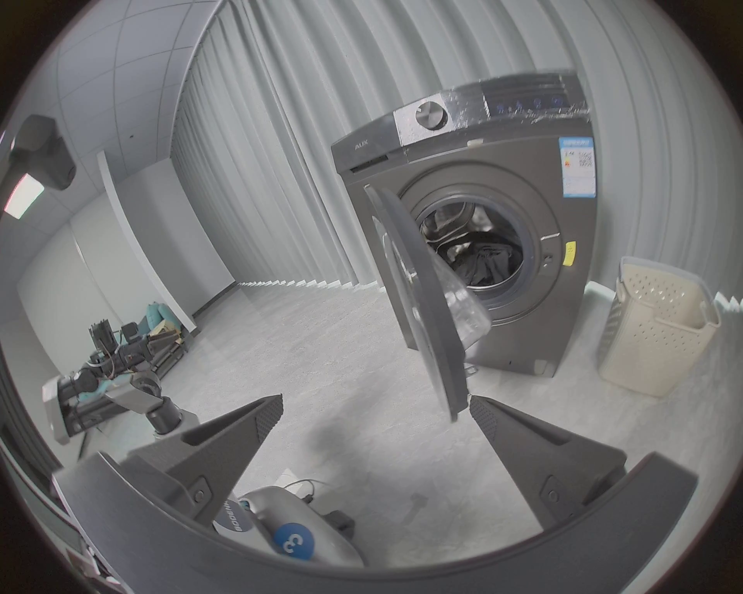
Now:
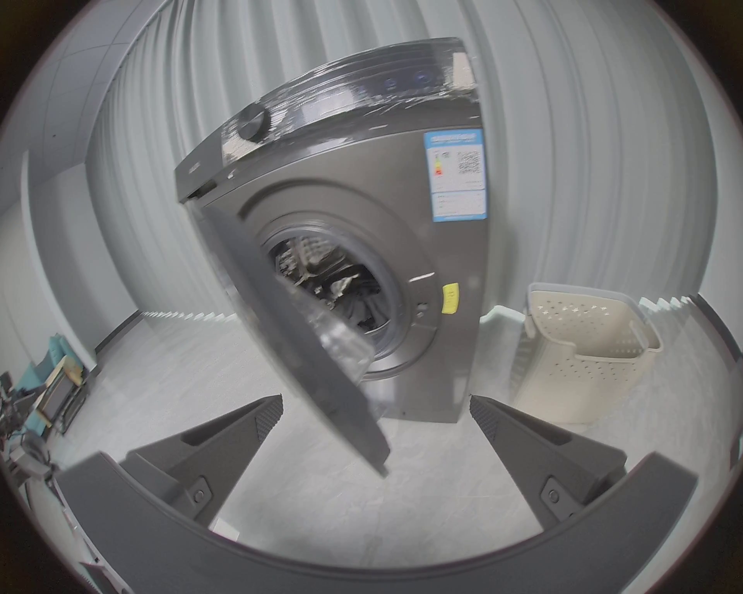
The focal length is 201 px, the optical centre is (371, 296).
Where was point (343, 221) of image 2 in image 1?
[498, 192]
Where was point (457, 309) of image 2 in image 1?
[573, 262]
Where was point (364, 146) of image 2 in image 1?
[519, 142]
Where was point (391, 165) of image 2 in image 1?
[537, 157]
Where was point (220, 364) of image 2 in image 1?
[329, 321]
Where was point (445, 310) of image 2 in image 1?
[565, 262]
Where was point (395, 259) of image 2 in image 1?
[533, 222]
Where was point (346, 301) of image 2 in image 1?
[469, 262]
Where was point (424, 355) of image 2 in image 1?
[542, 302]
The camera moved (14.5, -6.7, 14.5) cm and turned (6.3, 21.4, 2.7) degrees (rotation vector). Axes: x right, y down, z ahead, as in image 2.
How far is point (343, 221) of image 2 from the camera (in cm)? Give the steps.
Same point in image 1: (498, 192)
Lens distortion: too large to triangulate
Depth by eye ≈ 28.5 cm
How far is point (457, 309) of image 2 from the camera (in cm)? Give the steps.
Same point in image 1: (573, 262)
Lens distortion: too large to triangulate
Depth by eye ≈ 30.9 cm
